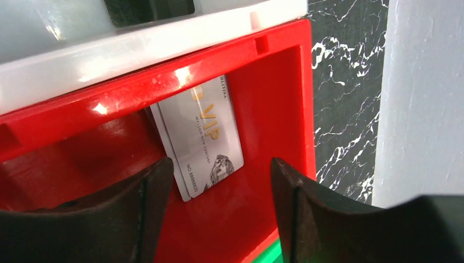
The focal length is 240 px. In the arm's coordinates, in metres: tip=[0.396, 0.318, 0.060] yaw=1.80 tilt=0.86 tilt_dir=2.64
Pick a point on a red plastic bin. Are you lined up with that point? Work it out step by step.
Red plastic bin: pixel (74, 147)
Where the gripper would land, going straight down: (196, 149)
Gap right in the picture ≈ -0.072 m
Gap up in the picture ≈ 0.014 m
Picture right, in the arm's axes = (cos(yaw), sin(yaw)) = (cos(1.80), sin(1.80)) = (-0.227, 0.974)
Picture up, in the arm's axes = (-sin(yaw), cos(yaw)) = (-0.974, -0.227)
Move = gap right · picture right + gap up · picture up = -0.072 · (-0.227, 0.974) + 0.014 · (-0.974, -0.227) = (0.003, -0.073) m
Target = tip + move = (0.396, 0.318) + (0.003, -0.073) = (0.399, 0.245) m
Length of the move = √(0.003² + (-0.073)²) = 0.073 m
Lined up (within 0.02 m)? 0.073 ≥ 0.02, so no
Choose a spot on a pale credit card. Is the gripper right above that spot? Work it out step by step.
Pale credit card: pixel (193, 117)
Where the gripper would land, going straight down: (196, 149)
Gap right in the picture ≈ -0.002 m
Gap up in the picture ≈ 0.024 m
Picture right, in the arm's axes = (cos(yaw), sin(yaw)) = (cos(1.80), sin(1.80)) = (-0.227, 0.974)
Picture up, in the arm's axes = (-sin(yaw), cos(yaw)) = (-0.974, -0.227)
Move = gap right · picture right + gap up · picture up = -0.002 · (-0.227, 0.974) + 0.024 · (-0.974, -0.227) = (-0.023, -0.007) m
Target = tip + move = (0.396, 0.318) + (-0.023, -0.007) = (0.373, 0.311) m
Length of the move = √((-0.023)² + (-0.007)²) = 0.024 m
Lined up (within 0.02 m)? 0.024 ≥ 0.02, so no
